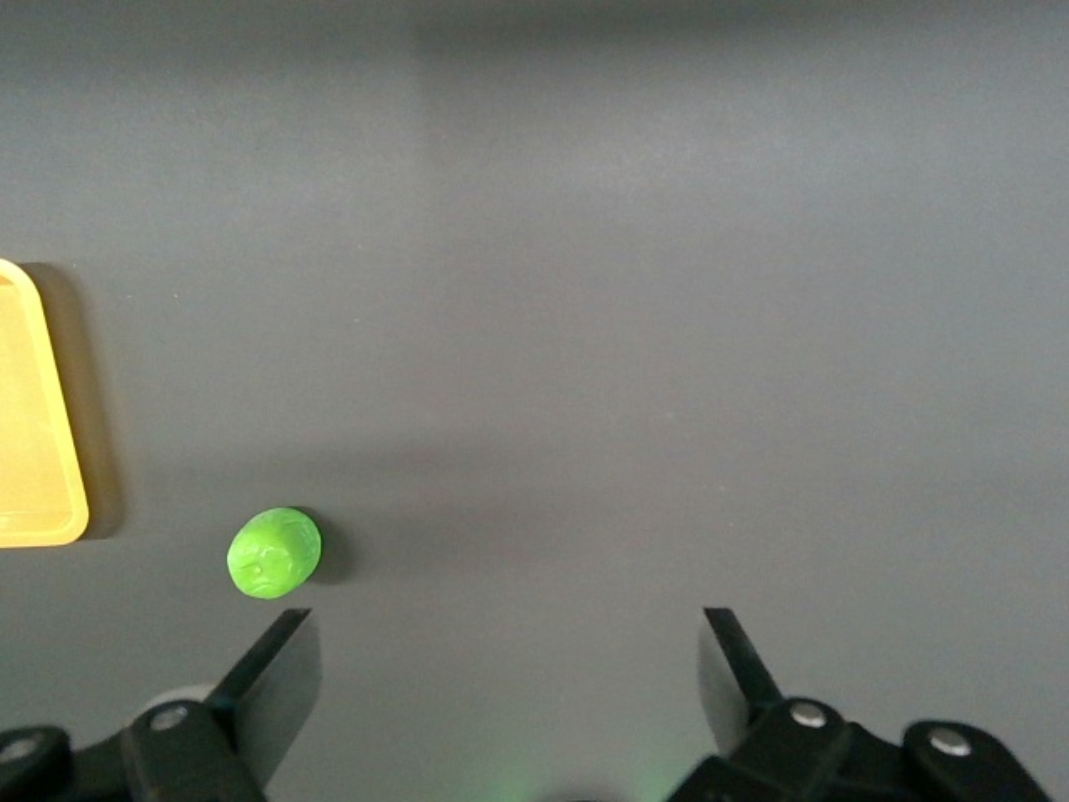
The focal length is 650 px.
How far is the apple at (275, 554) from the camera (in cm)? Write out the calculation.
Physical span ≈ 7.3 cm
Endpoints: (245, 524), (303, 582)
Span in pixels = √((303 − 245)² + (582 − 524)²) = 82 px
Distance from the camera = focal length × physical span ÷ span in pixels = 650 × 7.3 ÷ 82 = 57.9 cm
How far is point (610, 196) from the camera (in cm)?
54.6
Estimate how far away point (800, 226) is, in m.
0.55
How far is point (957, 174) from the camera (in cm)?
53.3
